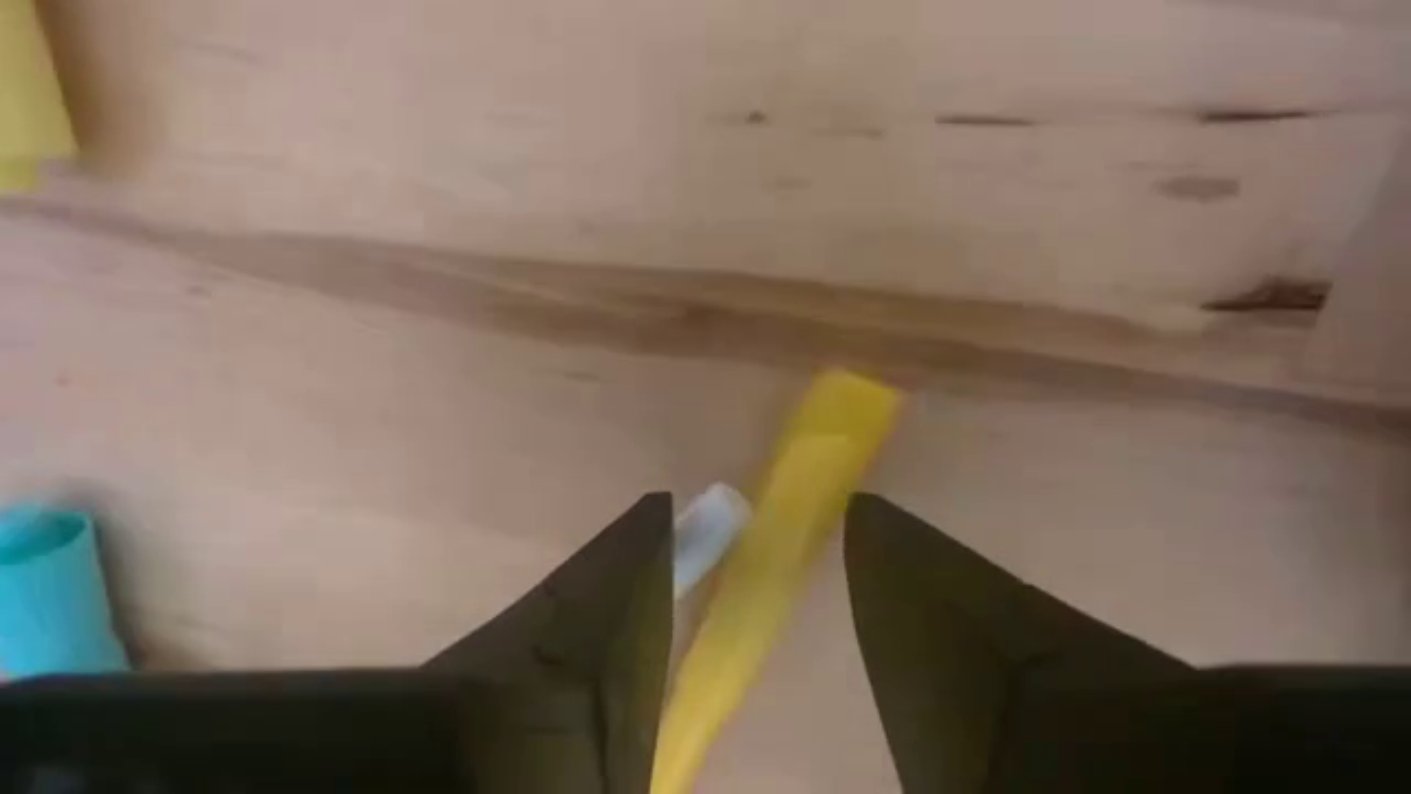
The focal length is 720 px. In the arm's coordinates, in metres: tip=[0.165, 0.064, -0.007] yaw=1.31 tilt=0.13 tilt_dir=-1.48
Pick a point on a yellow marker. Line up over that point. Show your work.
Yellow marker: at (770, 576)
Going straight down, the gripper lands at: (769, 513)
Error right in the image: about 0.001 m
Error up in the image: about -0.011 m
Image right, in the arm's axes = (cos(yaw), sin(yaw)) = (cos(1.31), sin(1.31)) = (0.258, 0.966)
Image up, in the arm's axes = (-sin(yaw), cos(yaw)) = (-0.966, 0.258)
Move = error right * image right + error up * image up = 0.001 * (0.258, 0.966) + (-0.011) * (-0.966, 0.258) = (0.011, -0.002) m
Goal = tip + move = (0.165, 0.064) + (0.011, -0.002) = (0.176, 0.062) m
Distance to move = sqrt(0.011^2 + (-0.002)^2) = 0.011 m
Lined up before the move (within 0.02 m)? 0.011 < 0.02, so yes
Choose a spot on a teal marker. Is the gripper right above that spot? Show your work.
Teal marker: at (45, 594)
Going straight down, the gripper lands at: (769, 513)
Error right in the image: about -0.122 m
Error up in the image: about -0.019 m
Image right, in the arm's axes = (cos(yaw), sin(yaw)) = (cos(1.31), sin(1.31)) = (0.258, 0.966)
Image up, in the arm's axes = (-sin(yaw), cos(yaw)) = (-0.966, 0.258)
Move = error right * image right + error up * image up = -0.122 * (0.258, 0.966) + (-0.019) * (-0.966, 0.258) = (-0.013, -0.123) m
Goal = tip + move = (0.165, 0.064) + (-0.013, -0.123) = (0.152, -0.059) m
Distance to move = sqrt((-0.013)^2 + (-0.123)^2) = 0.124 m
Lined up (within 0.02 m)? 0.124 >= 0.02, so no
